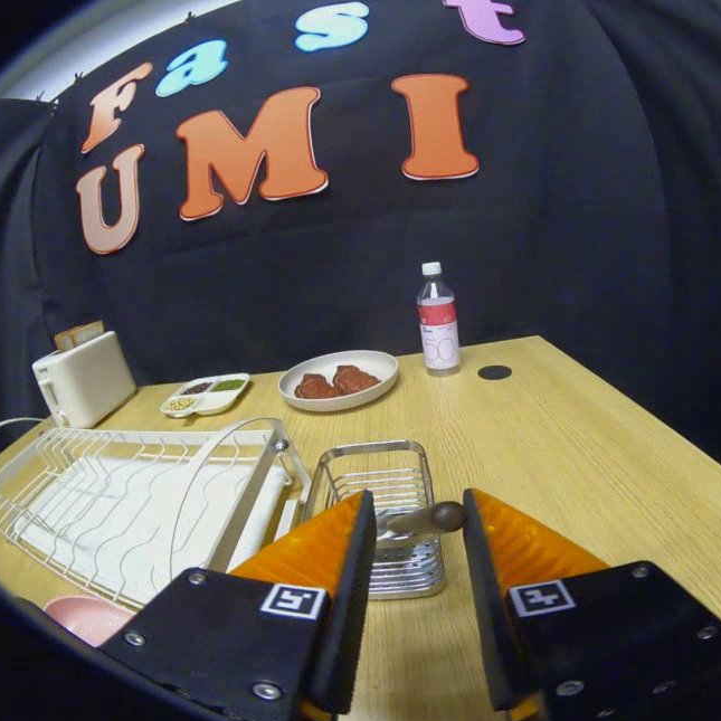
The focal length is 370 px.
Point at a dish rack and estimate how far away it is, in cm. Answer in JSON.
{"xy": [129, 508], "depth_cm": 25.6}
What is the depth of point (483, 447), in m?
0.36
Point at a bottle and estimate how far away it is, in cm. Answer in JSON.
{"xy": [436, 299], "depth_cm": 54.3}
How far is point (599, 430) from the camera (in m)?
0.35
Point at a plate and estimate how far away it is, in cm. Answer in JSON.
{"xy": [377, 362], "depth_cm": 61.3}
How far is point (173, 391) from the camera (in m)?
0.61
